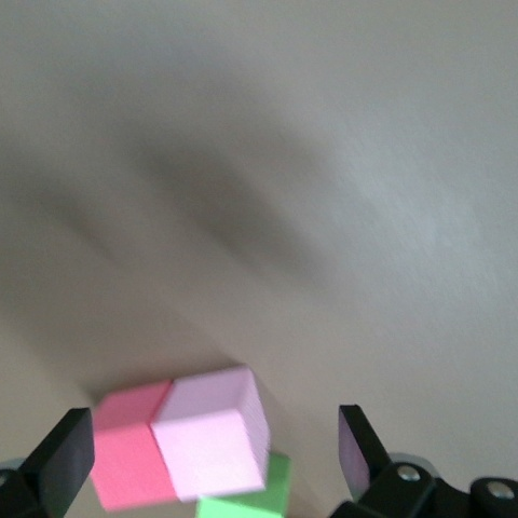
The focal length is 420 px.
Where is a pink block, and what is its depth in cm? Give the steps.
Position in the image: (209, 426)
Edge pixels: (199, 376), (224, 494)
Size in pixels = √((224 - 199)² + (494 - 376)²) = 121 px
Physical size ≈ 8.2 cm
Depth = focal length · physical size / size in pixels = 420 · 8.2 / 121 = 28.5 cm
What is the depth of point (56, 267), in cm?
32.2
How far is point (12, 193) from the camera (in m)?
0.313
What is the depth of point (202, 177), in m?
0.290
